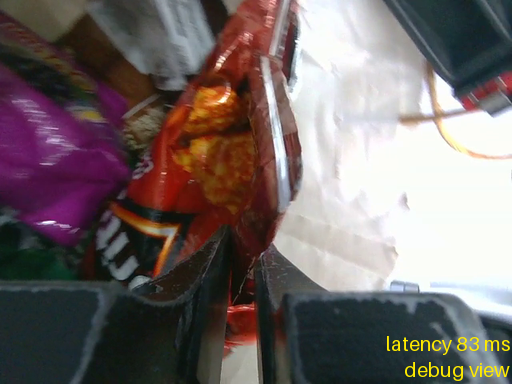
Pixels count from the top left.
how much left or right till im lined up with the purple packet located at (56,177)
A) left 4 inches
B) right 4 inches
A
